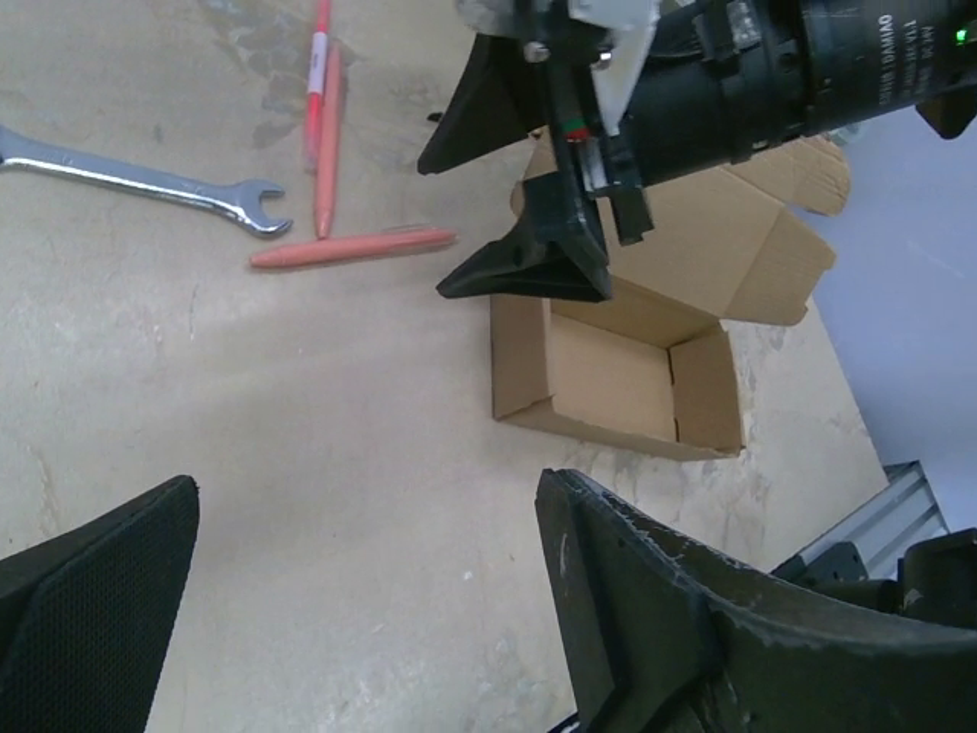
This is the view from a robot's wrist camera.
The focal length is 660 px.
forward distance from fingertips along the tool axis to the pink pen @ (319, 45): 34.8 centimeters
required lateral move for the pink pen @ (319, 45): Left
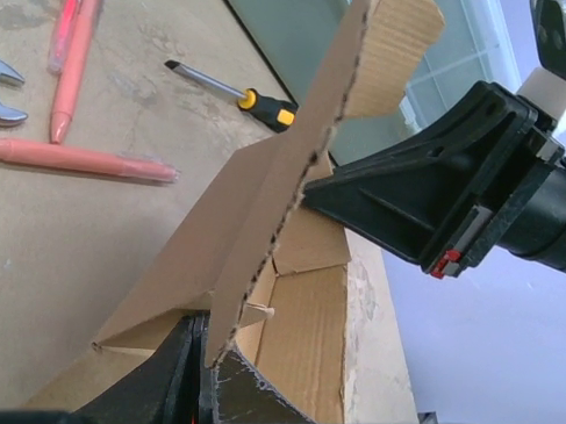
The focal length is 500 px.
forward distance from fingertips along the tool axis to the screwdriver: 31.8 centimeters
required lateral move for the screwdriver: Right
